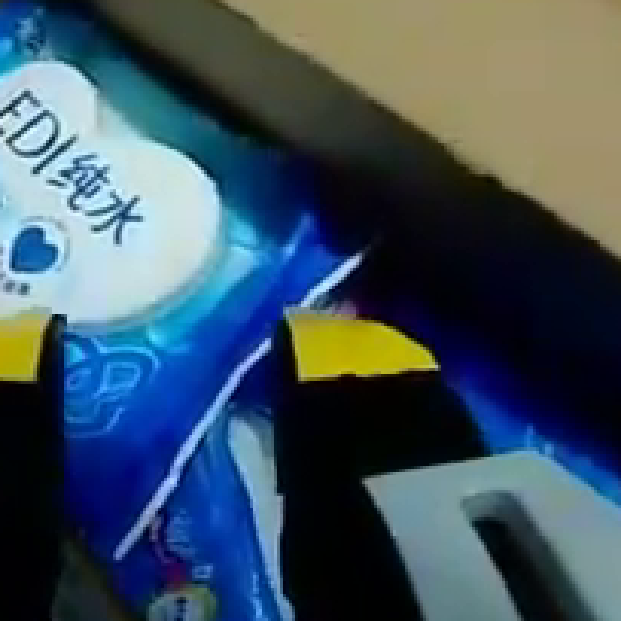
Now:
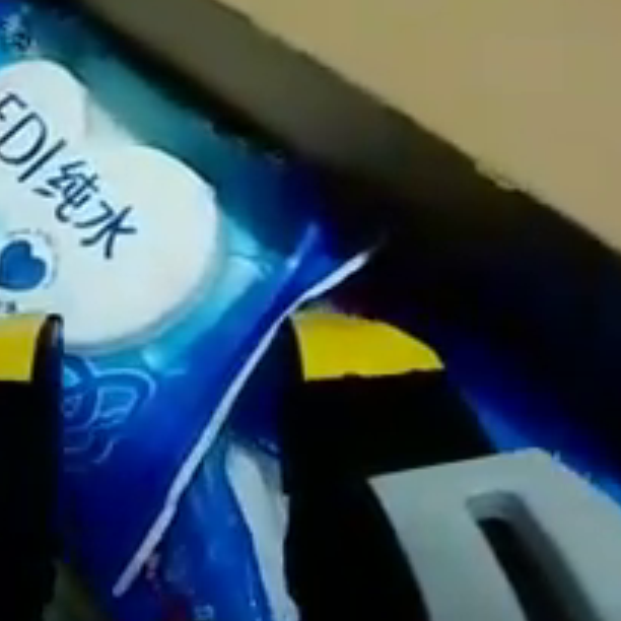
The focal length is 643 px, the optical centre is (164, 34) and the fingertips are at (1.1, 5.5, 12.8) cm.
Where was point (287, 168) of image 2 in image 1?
[285, 162]
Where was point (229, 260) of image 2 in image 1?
[230, 248]
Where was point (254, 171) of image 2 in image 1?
[254, 165]
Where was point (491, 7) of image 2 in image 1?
[479, 19]
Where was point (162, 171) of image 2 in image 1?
[168, 165]
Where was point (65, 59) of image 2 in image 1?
[77, 60]
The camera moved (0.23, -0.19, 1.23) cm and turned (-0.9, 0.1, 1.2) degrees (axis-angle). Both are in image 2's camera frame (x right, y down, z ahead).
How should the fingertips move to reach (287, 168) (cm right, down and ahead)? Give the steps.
Same point in image 1: (285, 162)
Lens distortion: small
Corrected for the turn = (285, 162) rotated by (0.9, -0.1, -1.2) degrees = (286, 149)
Parallax in y = 149 - 168 = -19 px
Pixels from centre = 149 - 34 = 115 px
Depth = (focal length * move down - pixels from centre * move ahead) / parallax = (643 * (-0.19) - 115 * 1.23) / (-19) = (-122.17 - 141.45) / (-19) = -263.62 / (-19) = 13.9 cm
Right of the camera = (x - centre x) * depth / focal length = (287 - 164) * 13.9 / 643 = 2.7 cm
Down from the camera = (y - centre y) * depth / focal length = (168 - 34) * 13.9 / 643 = 2.9 cm
Offset = (right, down, depth) - fingertips = (2.7, 2.9, 13.9) - (1.1, 5.5, 12.8) = (1.6, -2.6, 1.1) cm
Between the fingers? no
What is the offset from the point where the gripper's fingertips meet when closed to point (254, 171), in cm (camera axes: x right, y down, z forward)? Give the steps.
Same point in image 1: (254, 165)
Lens distortion: small
Corrected for the turn = (254, 165) rotated by (0.9, -0.1, -1.2) degrees = (255, 153)
Parallax in y = 153 - 171 = -18 px
Pixels from centre = 153 - 34 = 119 px
Depth = (focal length * move down - pixels from centre * move ahead) / parallax = (643 * (-0.19) - 119 * 1.23) / (-18) = (-122.17 - 146.37) / (-18) = -268.54 / (-18) = 14.9 cm
Right of the camera = (x - centre x) * depth / focal length = (254 - 164) * 14.9 / 643 = 2.1 cm
Down from the camera = (y - centre y) * depth / focal length = (171 - 34) * 14.9 / 643 = 3.2 cm
Offset = (right, down, depth) - fingertips = (2.1, 3.2, 14.9) - (1.1, 5.5, 12.8) = (1.0, -2.3, 2.1) cm
Between the fingers? no
